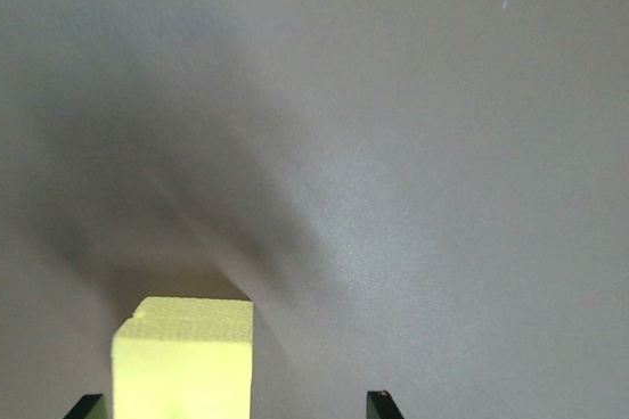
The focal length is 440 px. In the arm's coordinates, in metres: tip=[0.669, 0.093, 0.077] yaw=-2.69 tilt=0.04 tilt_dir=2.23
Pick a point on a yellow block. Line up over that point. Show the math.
Yellow block: at (181, 383)
Where the gripper would land: (240, 374)
Offset right in the picture ≈ -0.025 m
Offset up in the picture ≈ -0.003 m
Picture right, in the arm's axes = (cos(yaw), sin(yaw)) = (cos(-2.69), sin(-2.69)) = (-0.900, -0.436)
Picture up, in the arm's axes = (-sin(yaw), cos(yaw)) = (0.436, -0.900)
Move = offset right × picture right + offset up × picture up = -0.025 × (-0.900, -0.436) + (-0.003) × (0.436, -0.900) = (0.021, 0.014) m
Target = tip + move = (0.669, 0.093) + (0.021, 0.014) = (0.690, 0.107) m
Distance to move = √(0.021² + 0.014²) = 0.025 m
Lined up to begin with (within 0.02 m)? 0.025 ≥ 0.02, so no
